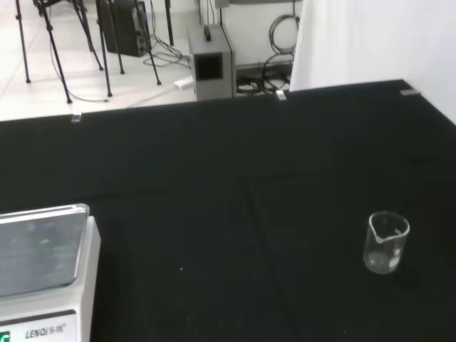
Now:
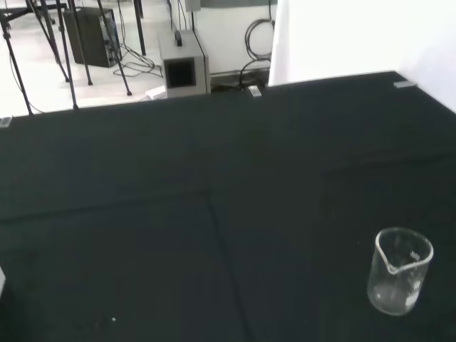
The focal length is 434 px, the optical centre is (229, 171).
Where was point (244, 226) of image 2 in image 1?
[272, 207]
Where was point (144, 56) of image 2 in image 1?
[172, 46]
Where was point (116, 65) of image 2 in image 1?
[146, 55]
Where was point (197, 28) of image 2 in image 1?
[225, 22]
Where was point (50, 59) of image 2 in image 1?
[85, 47]
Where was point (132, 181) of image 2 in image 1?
[184, 170]
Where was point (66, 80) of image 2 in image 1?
[100, 69]
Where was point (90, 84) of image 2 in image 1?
[122, 73]
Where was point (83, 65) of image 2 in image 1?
[116, 55]
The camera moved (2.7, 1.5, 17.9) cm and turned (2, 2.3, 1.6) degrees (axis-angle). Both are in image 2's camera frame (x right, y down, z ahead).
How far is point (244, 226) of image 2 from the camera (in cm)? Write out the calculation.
In image 1: (272, 207)
Lens distortion: small
With the camera's turn undone = (272, 207) rotated by (-2, -2.3, -1.6) degrees = (256, 221)
Shift in x = 256 - 244 = 12 px
Pixels from centre = 256 - 229 = 27 px
Depth = (focal length * move right - pixels from centre * move ahead) / shift = (434 * 2.7 - 27 * 17.9) / 12 = (1171.8 - 483.3) / 12 = 688.5 / 12 = 57.4 cm
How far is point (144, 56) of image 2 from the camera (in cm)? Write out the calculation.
In image 1: (172, 46)
Lens distortion: small
With the camera's turn undone = (172, 46) rotated by (-2, -2.3, -1.6) degrees = (152, 63)
Shift in x = 152 - 144 = 8 px, too small to triangulate
Estimated depth: about 332.5 cm
